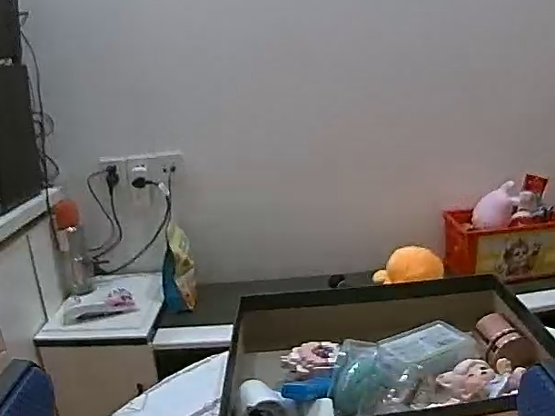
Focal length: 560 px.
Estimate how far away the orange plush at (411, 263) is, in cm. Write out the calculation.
Real span ~ 14.9 cm
Edge pixels: (383, 266), (443, 260)
Span in pixels = sqrt((443 - 383)**2 + (266 - 260)**2) = 60 px
Depth = focal length * real span / span in pixels = 560 * 14.9 / 60 = 139.1 cm
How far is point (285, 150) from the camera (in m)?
1.541
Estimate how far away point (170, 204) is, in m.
1.548
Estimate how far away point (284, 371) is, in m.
0.526
